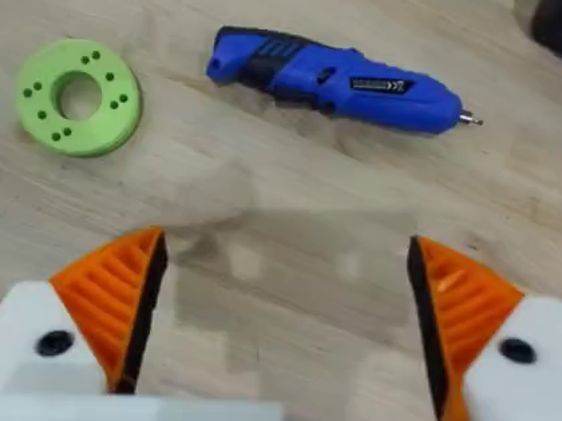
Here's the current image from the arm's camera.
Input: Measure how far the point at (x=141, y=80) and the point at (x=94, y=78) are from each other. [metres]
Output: 0.038 m
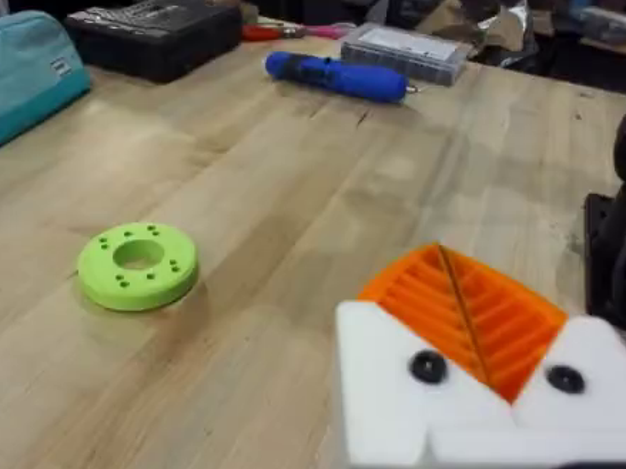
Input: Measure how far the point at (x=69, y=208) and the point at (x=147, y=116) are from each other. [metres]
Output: 0.206 m
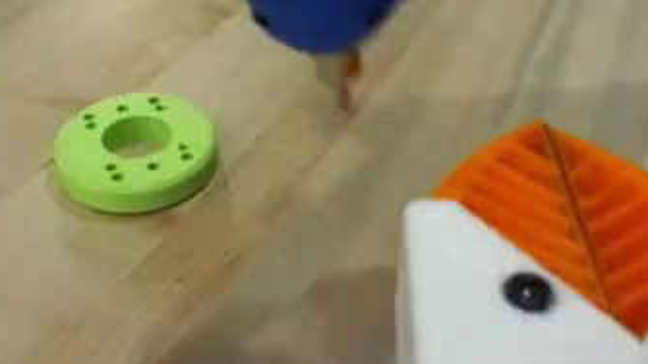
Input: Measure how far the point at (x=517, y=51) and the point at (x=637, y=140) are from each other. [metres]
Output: 0.121 m
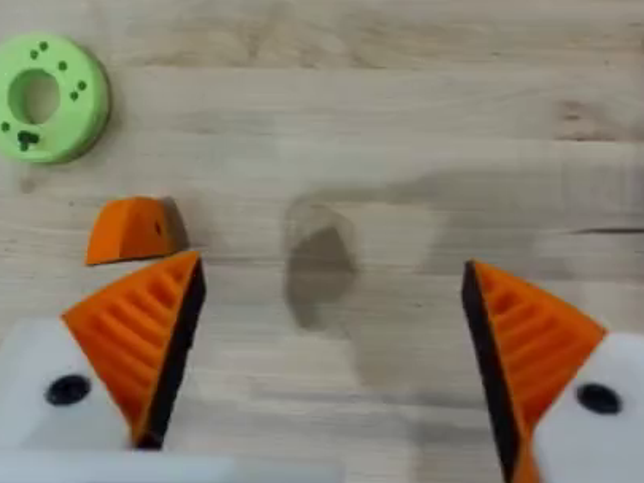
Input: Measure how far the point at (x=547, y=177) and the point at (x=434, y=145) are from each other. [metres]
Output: 0.077 m
